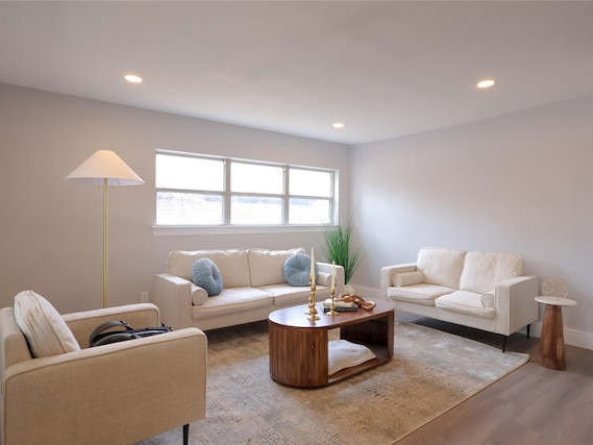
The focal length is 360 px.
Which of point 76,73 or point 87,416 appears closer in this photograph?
point 87,416

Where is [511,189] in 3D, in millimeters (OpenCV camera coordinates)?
(2448, -380, 4006)

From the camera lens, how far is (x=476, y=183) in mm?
4320

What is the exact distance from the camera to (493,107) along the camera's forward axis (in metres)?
3.76

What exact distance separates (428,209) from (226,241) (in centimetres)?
274

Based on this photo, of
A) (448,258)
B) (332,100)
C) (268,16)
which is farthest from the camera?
(448,258)

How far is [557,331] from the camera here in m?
2.98

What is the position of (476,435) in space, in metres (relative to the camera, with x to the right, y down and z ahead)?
(1.06, 1.24, 2.06)

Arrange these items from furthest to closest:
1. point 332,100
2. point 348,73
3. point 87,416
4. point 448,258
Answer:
point 448,258, point 332,100, point 348,73, point 87,416

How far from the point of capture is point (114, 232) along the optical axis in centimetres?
385

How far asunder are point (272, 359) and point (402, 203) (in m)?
3.21

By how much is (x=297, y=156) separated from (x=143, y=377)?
13.2ft

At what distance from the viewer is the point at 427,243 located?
4843 millimetres

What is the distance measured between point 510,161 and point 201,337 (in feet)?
12.6

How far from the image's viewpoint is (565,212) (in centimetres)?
358

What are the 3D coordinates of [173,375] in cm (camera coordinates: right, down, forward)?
(-61, 77, 182)

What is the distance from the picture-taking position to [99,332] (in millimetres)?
2124

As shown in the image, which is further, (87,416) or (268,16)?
(268,16)

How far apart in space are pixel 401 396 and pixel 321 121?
3.14 m

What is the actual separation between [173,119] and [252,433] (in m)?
3.42

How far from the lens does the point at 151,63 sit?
2.79 m

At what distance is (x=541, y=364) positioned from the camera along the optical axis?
303 cm

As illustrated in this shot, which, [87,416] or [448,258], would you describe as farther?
[448,258]
